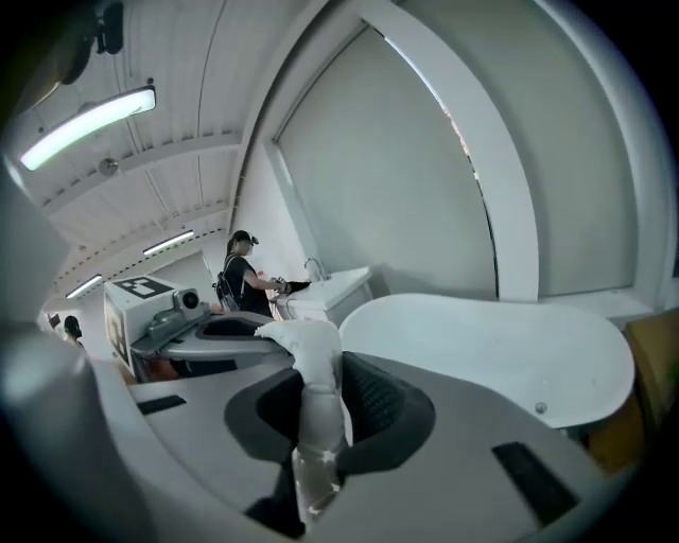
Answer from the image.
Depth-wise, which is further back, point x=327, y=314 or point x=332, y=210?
Between point x=327, y=314 and point x=332, y=210, the more distant from the lens is point x=332, y=210.
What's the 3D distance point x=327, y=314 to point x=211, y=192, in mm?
A string stretched from point x=327, y=314 to point x=211, y=192 would measure 2942 mm.
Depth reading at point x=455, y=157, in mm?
From the viewpoint of this photo, point x=455, y=157 is 620 mm away.
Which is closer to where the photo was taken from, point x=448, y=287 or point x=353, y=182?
Between point x=448, y=287 and point x=353, y=182, the one that comes first in depth is point x=448, y=287.
